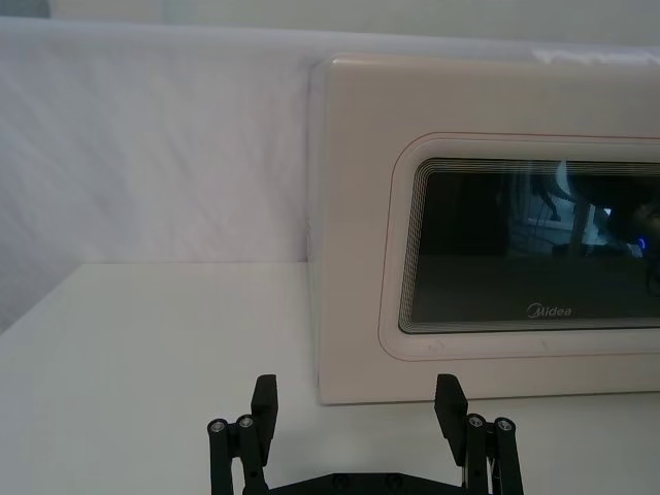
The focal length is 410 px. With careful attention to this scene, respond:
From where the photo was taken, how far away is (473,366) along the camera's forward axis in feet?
0.991

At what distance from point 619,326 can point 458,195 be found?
179mm

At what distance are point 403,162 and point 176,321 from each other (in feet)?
1.027

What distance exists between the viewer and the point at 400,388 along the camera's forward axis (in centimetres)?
30.3

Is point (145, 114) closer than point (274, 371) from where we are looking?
No

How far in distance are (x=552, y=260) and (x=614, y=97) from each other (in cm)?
10.7

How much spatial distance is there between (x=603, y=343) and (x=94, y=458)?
380 millimetres

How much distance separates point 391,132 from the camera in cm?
22.4

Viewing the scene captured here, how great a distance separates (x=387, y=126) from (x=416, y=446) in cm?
22.2

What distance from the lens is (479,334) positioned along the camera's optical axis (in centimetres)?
29.3

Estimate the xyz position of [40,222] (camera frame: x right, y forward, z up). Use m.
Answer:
(-0.370, 0.511, 0.032)

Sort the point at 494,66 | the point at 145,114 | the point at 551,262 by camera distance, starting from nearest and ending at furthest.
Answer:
the point at 494,66, the point at 551,262, the point at 145,114

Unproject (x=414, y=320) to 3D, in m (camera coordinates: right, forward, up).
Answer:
(0.055, 0.280, -0.050)

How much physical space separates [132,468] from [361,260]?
0.692ft

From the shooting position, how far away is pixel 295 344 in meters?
0.409

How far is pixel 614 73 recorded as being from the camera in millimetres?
226

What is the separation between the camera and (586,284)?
29.1 centimetres

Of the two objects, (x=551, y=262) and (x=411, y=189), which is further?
(x=551, y=262)

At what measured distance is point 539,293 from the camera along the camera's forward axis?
290 mm

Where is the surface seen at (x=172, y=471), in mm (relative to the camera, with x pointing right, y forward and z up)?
(-110, 276, -153)

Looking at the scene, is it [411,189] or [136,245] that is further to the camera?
[136,245]

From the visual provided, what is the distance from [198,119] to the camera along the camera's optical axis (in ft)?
1.609

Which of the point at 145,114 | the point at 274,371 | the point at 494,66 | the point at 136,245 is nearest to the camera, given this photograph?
the point at 494,66
